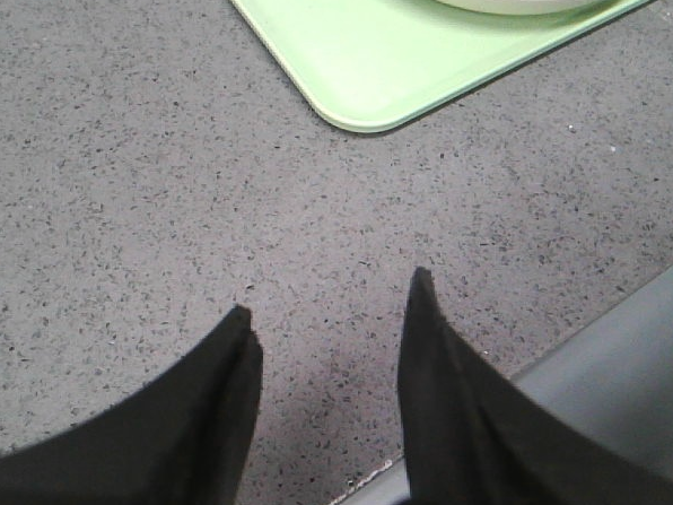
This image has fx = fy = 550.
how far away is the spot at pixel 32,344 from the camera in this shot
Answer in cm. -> 24.6 cm
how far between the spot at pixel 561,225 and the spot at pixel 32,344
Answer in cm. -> 25.4 cm
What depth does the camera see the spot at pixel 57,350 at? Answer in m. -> 0.245 m
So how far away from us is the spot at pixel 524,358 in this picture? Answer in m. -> 0.250 m
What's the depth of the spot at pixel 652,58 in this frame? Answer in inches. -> 13.2 in
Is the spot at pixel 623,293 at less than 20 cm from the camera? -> nope
